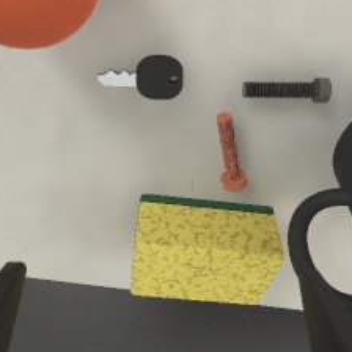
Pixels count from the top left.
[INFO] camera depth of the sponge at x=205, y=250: 0.234m
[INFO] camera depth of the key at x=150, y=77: 0.197m
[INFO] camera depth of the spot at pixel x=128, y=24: 0.181m
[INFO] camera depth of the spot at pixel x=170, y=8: 0.176m
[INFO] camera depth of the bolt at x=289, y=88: 0.195m
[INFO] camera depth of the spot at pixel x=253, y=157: 0.238m
